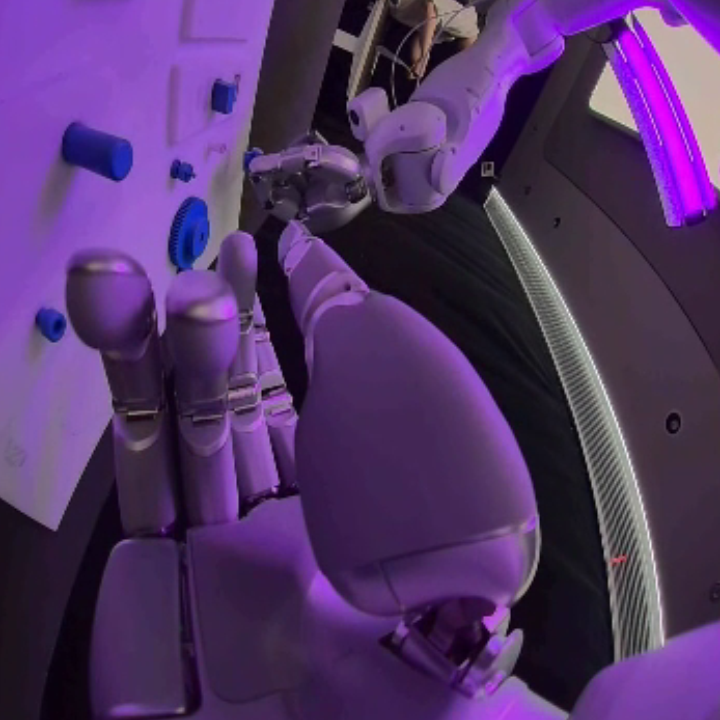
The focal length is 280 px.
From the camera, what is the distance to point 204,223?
0.781ft

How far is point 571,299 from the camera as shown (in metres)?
1.60

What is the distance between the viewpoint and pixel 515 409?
1.23 metres

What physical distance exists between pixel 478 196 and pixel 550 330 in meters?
1.94

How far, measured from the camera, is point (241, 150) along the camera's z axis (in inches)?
11.60

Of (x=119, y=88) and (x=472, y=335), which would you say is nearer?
(x=119, y=88)

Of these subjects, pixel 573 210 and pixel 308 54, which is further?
pixel 573 210

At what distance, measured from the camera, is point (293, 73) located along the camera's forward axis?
35.6cm

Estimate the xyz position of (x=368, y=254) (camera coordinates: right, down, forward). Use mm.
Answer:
(43, -404, 1302)

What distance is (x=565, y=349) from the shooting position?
1.56m

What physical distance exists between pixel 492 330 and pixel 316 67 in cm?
135.3

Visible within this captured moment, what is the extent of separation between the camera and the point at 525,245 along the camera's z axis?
2.12 meters

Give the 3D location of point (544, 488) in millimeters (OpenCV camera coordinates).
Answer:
(821, 464, 1064)

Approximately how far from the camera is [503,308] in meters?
1.68

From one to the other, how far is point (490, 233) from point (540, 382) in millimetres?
1415

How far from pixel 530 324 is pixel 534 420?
72.1 cm

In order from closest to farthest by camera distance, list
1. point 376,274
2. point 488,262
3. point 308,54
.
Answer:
1. point 308,54
2. point 376,274
3. point 488,262

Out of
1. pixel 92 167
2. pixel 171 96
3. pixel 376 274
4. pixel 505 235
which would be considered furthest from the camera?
pixel 505 235

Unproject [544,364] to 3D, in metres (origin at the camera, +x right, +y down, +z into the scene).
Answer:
(1.167, 0.041, 1.573)

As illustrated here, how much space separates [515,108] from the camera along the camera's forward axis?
2.33 meters

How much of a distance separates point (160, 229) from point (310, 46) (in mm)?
412

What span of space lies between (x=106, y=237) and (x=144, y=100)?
3.05 inches

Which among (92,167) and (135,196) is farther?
(135,196)
